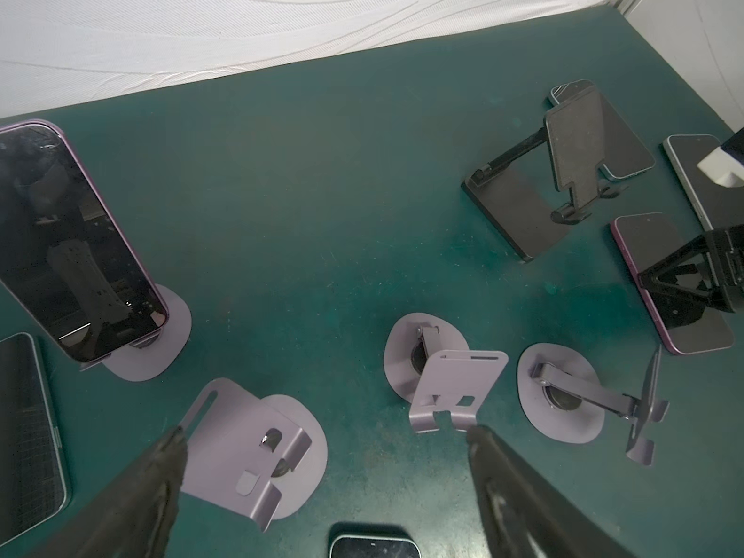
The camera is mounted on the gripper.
When the purple-cased phone at 36,234 is moved over to the lilac phone stand at 168,347, does it end up farther from the camera or closer to it? -> farther
From the viewpoint of the camera, is the purple-cased phone at 36,234 to the right or left of the lilac phone stand at 168,347? -> left
Relative to the photo, should the purple-cased phone at 36,234 be pushed down or up so it arrives at the empty lilac stand at 252,450? -> down
Which way, up or down in the image, would the lilac phone stand at 168,347 have to slide to end up at the purple-cased phone at 36,234? -> up
Is the empty lilac stand at 252,450 located left or right of the gripper in the camera view? -> left
With respect to the camera, is the lilac phone stand at 168,347 moved farther or closer when it's brought to the empty lilac stand at 252,450? -> closer
